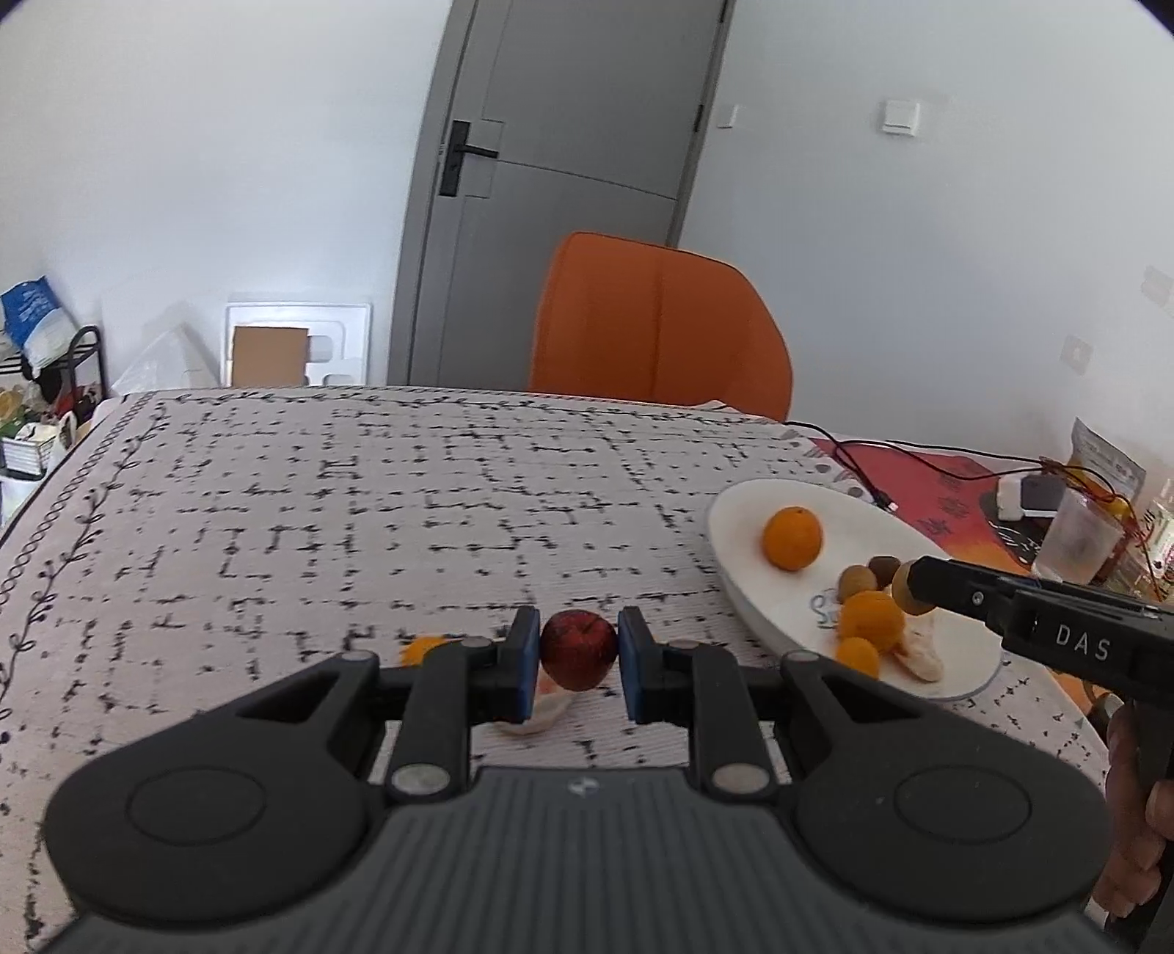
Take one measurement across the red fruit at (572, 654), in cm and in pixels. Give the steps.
Real size ≈ 2.0 cm
Edges: (558, 684), (594, 613)
Size in pixels = √((594 - 558)² + (684 - 613)²) = 80 px
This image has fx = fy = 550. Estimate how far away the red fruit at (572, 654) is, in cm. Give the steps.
Depth = focal length × real size / size in pixels = 550 × 2.0 / 80 = 13.8 cm
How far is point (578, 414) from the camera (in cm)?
49.4
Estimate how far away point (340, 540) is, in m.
0.269
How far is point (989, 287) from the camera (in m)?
0.726
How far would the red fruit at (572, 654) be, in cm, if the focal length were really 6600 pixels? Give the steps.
Depth = focal length × real size / size in pixels = 6600 × 2.0 / 80 = 165.0 cm
